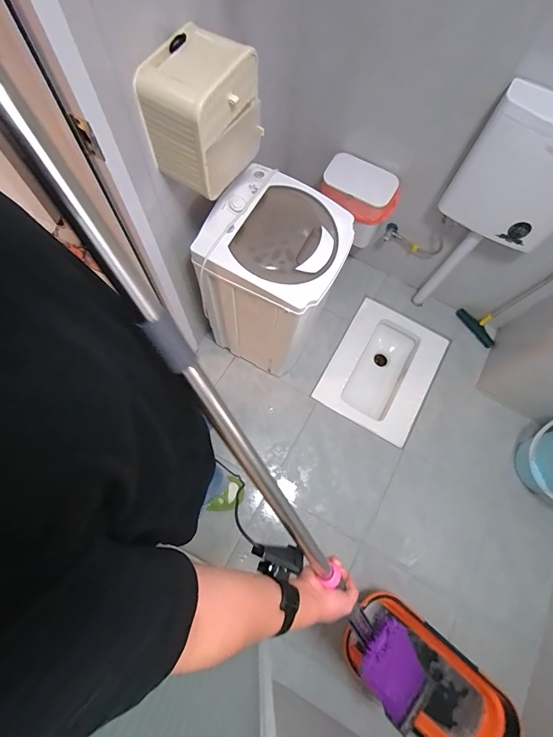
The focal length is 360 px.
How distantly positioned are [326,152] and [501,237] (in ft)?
2.233

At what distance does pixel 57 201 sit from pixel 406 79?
1255mm

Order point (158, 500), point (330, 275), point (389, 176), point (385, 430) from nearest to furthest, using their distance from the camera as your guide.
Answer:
point (158, 500) < point (330, 275) < point (389, 176) < point (385, 430)

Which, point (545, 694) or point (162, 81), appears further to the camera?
point (545, 694)

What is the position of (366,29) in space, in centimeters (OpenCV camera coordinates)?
(27.8, -104.2, 110.0)

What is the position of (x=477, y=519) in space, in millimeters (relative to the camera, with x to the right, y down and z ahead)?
(746, 558, 1324)

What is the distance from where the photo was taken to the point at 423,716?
104.4cm

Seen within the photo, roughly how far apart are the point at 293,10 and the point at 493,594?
196.5 centimetres

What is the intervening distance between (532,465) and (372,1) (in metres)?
1.598

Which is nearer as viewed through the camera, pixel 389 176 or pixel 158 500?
pixel 158 500

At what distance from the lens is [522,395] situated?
145.1 centimetres

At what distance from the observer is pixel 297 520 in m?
0.480

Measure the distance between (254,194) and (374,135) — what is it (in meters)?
0.566

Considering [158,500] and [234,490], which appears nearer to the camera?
[158,500]

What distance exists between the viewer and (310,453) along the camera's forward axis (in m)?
1.419

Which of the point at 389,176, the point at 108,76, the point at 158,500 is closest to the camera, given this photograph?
the point at 158,500

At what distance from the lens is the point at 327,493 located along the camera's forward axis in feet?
4.750

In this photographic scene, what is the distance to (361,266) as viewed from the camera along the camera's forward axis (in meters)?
1.707

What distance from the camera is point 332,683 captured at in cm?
113.4

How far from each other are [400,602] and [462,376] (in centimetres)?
94.6

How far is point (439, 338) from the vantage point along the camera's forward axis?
5.218 feet

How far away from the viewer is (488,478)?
1391 millimetres

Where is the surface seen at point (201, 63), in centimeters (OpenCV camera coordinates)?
(-13.7, -55.9, 65.5)
